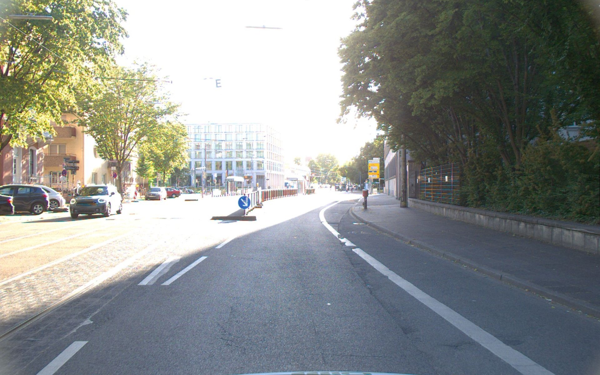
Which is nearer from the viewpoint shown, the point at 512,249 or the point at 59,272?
the point at 59,272

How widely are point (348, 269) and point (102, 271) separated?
456 cm

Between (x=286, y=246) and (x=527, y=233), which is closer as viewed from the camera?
(x=286, y=246)

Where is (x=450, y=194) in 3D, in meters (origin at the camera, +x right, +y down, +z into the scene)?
(7.18, 0.47, 24.97)

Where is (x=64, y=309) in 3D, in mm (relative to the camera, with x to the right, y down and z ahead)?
(-2968, 1467, 6226)

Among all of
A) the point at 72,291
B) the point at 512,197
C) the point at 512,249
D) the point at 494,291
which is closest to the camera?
the point at 72,291

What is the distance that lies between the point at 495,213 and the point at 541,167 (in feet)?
8.22

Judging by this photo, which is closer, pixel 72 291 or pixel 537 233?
pixel 72 291

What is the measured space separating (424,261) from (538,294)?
349cm

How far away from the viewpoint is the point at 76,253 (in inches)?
456

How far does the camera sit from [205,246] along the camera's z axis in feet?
41.3

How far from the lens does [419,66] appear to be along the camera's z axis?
15848 millimetres

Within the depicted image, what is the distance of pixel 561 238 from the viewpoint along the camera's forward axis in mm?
12529

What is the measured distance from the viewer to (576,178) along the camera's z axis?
543 inches

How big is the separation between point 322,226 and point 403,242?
634 centimetres

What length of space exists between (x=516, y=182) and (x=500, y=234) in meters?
3.75

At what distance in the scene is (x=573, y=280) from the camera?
8253mm

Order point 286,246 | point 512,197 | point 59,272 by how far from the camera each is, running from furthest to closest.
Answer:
point 512,197, point 286,246, point 59,272

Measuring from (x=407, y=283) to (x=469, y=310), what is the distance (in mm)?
1795

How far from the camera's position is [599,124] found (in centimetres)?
1131

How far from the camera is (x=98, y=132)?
47905 millimetres

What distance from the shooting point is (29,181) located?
37766mm

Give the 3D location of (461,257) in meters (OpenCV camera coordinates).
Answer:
(3.41, 1.53, 11.00)
